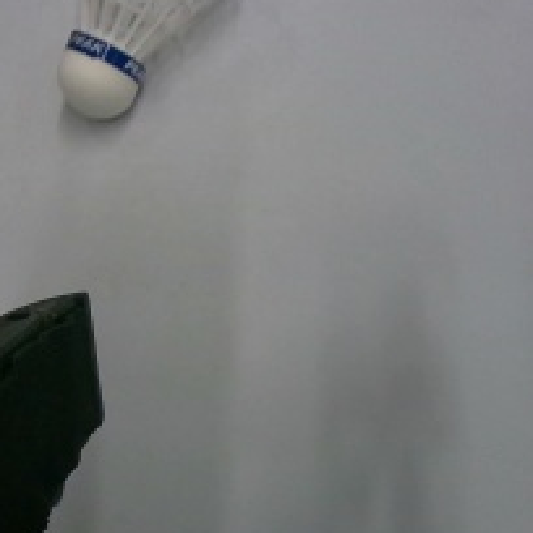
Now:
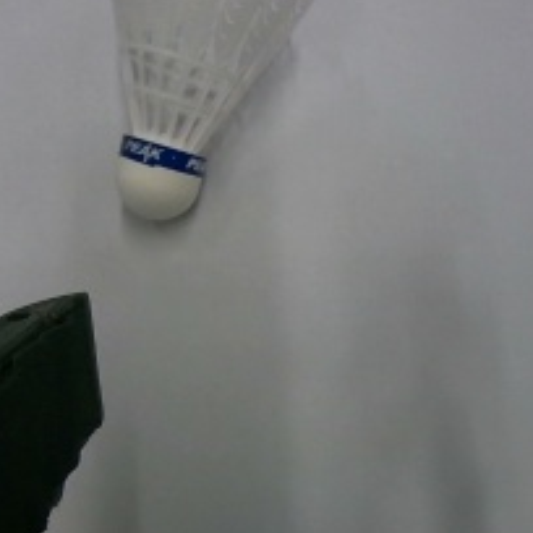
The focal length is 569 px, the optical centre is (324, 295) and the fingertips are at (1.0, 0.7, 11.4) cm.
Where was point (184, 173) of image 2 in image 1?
[124, 74]
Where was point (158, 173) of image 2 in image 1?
[100, 68]
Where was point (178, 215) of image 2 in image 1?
[115, 116]
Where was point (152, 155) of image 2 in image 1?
[95, 49]
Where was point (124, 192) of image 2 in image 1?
[66, 83]
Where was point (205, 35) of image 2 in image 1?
out of view
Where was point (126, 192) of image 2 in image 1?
[69, 84]
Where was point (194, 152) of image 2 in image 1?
[135, 57]
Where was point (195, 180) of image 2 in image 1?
[134, 85]
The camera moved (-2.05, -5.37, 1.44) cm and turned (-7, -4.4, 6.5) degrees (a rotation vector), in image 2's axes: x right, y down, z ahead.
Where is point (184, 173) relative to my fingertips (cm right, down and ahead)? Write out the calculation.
Match in image 1: (124, 74)
Lens distortion: small
Corrected for the turn = (124, 74) rotated by (7, 4.4, -6.5) degrees = (134, 20)
Shift in y = 20 − 173 = -153 px
Pixels from centre = 20 − 295 = -275 px
Depth = (focal length × move down − pixels from centre × move ahead) ÷ shift = (569 × (-5.37) − (-275) × 1.44) ÷ (-153) = (-3055.53 − (-396)) ÷ (-153) = -2659.53 ÷ (-153) = 17.4 cm
Right of the camera = (x − centre x) × depth ÷ focal length = (184 − 324) × 17.4 ÷ 569 = -4.3 cm
Down from the camera = (y − centre y) × depth ÷ focal length = (173 − 295) × 17.4 ÷ 569 = -3.7 cm
From the fingertips = (right, down, depth) − fingertips = (-4.3, -3.7, 17.4) − (1.0, 0.7, 11.4) = (-5.3, -4.4, 6.0) cm
Is that point where the fingertips would close? no
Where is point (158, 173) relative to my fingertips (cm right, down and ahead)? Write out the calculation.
Match in image 1: (100, 68)
Lens distortion: small
Corrected for the turn = (100, 68) rotated by (7, 4.4, -6.5) degrees = (110, 17)
Shift in y = 17 − 173 = -156 px
Pixels from centre = 17 − 295 = -278 px
Depth = (focal length × move down − pixels from centre × move ahead) ÷ shift = (569 × (-5.37) − (-278) × 1.44) ÷ (-156) = (-3055.53 − (-400.32)) ÷ (-156) = -2655.21 ÷ (-156) = 17.0 cm
Right of the camera = (x − centre x) × depth ÷ focal length = (158 − 324) × 17.0 ÷ 569 = -5.0 cm
Down from the camera = (y − centre y) × depth ÷ focal length = (173 − 295) × 17.0 ÷ 569 = -3.6 cm
From the fingertips = (right, down, depth) − fingertips = (-5.0, -3.6, 17.0) − (1.0, 0.7, 11.4) = (-6.0, -4.3, 5.6) cm
Is that point where the fingertips would close? no
